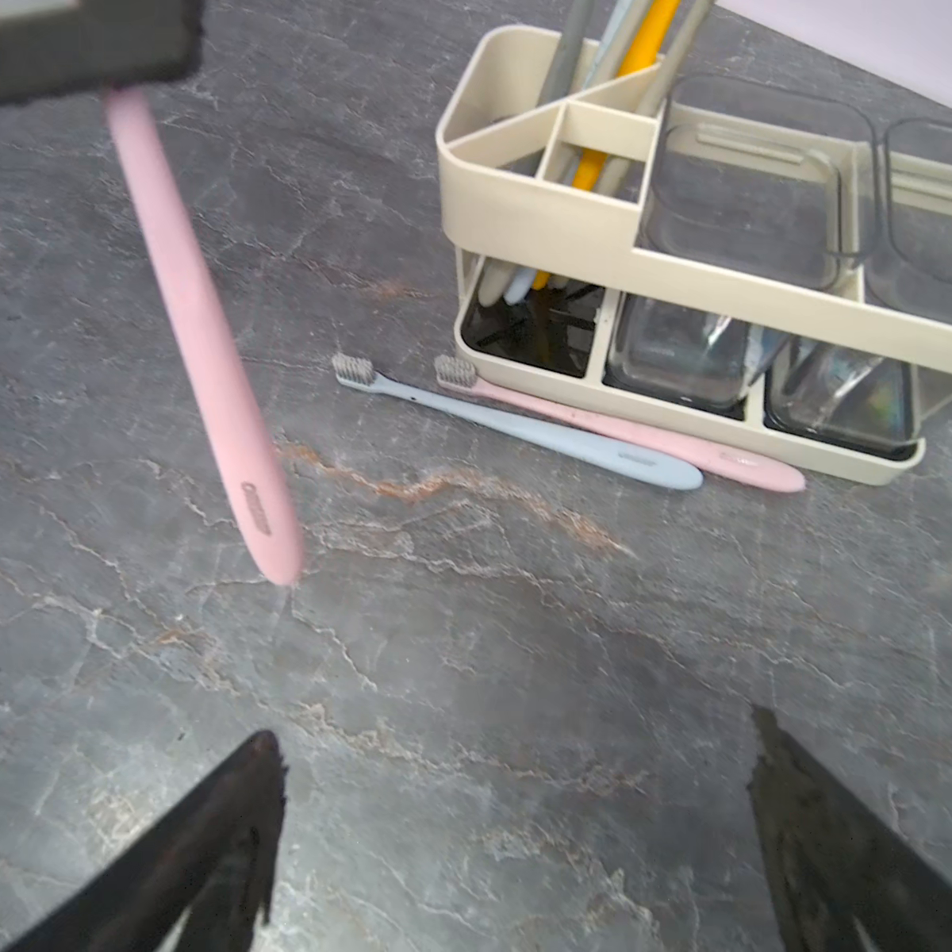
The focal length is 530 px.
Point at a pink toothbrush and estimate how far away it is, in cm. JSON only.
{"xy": [756, 470], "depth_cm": 25.4}
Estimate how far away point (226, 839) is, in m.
0.078
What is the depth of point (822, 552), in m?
0.247
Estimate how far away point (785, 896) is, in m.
0.084
